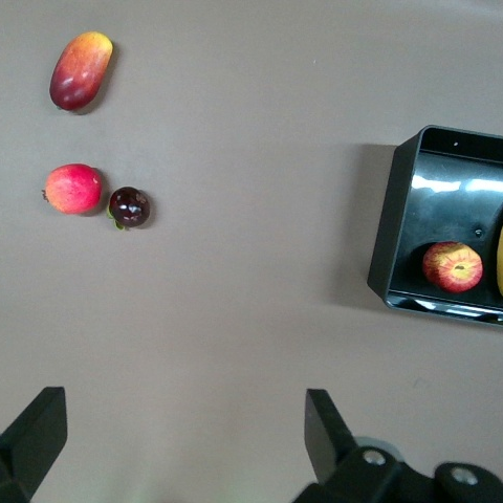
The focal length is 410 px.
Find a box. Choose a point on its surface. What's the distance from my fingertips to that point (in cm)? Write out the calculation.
Where the fingertips would meet: pixel (185, 409), depth ≈ 16.4 cm
Box: pixel (391, 241), depth ≈ 55.3 cm
Forward = object depth - fingertip depth = 55.3 - 16.4 = 38.9 cm
Right of the fingertips ≈ 25.7 cm
Down from the fingertips ≈ -8.2 cm
Total distance = √(forward² + right² + down²) = √(38.9² + 25.7² + (-8.2)²) = 47.3 cm
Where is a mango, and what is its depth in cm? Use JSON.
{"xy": [82, 71], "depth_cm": 56.9}
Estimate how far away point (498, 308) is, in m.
0.630
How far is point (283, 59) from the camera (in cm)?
60.2
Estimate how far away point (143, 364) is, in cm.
67.0
